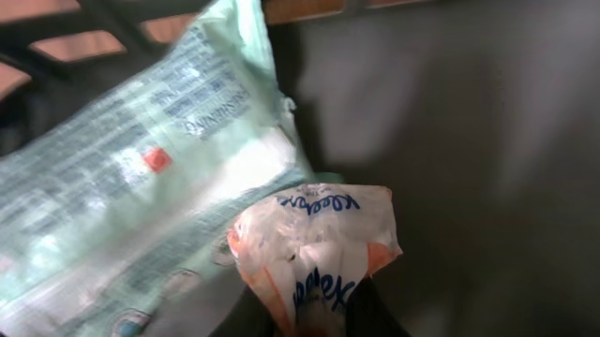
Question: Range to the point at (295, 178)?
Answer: 9.6 cm.

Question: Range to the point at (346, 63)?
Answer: 12.3 cm.

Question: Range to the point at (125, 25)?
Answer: 10.5 cm.

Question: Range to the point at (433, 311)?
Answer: 12.8 cm.

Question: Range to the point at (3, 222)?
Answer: 7.6 cm.

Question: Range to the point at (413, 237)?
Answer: 12.7 cm.

